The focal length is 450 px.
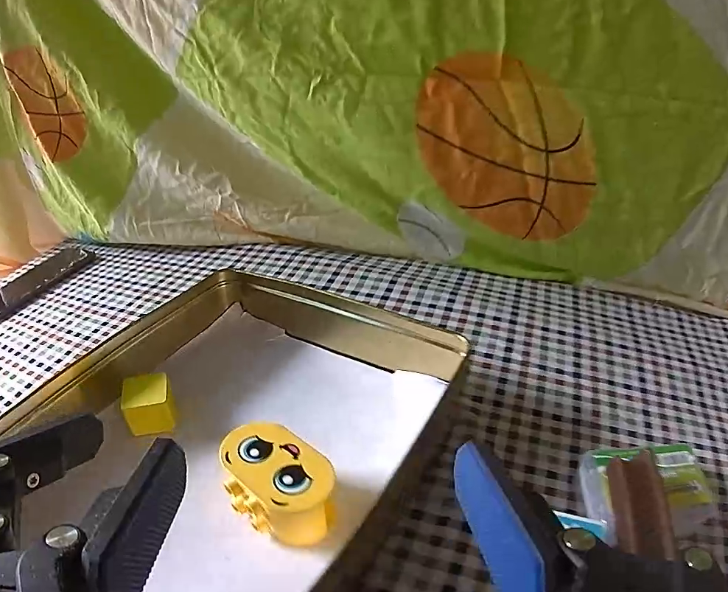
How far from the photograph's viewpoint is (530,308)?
1.225 ft

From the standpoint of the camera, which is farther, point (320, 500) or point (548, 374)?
point (548, 374)

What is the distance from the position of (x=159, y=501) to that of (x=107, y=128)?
47.5 centimetres

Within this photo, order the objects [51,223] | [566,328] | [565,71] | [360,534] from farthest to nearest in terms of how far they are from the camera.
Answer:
[51,223] > [566,328] > [565,71] > [360,534]

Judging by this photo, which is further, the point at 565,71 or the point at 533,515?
the point at 565,71

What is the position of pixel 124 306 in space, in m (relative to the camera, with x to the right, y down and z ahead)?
(-0.226, 0.007, 0.386)

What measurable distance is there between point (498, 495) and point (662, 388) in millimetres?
278

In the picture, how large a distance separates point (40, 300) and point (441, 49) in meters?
0.463

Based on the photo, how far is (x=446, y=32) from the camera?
30.2cm

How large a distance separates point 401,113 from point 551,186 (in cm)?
13.4

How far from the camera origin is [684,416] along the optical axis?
0.837ft

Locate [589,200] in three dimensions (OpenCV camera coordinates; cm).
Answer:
(18.8, -8.1, 33.8)

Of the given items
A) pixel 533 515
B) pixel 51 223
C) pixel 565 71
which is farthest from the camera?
pixel 51 223

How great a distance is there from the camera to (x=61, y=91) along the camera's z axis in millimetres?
401

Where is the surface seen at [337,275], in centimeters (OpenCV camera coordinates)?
(-2.4, -1.9, 42.5)

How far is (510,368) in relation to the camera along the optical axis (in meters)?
0.309

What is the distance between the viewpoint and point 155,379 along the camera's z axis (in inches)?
9.88

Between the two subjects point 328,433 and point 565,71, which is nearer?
point 328,433

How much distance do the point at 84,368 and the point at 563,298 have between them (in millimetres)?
389

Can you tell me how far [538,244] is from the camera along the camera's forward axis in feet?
1.242

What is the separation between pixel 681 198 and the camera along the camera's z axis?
0.311m

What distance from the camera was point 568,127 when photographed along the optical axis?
0.314 m

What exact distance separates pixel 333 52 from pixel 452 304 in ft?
0.758
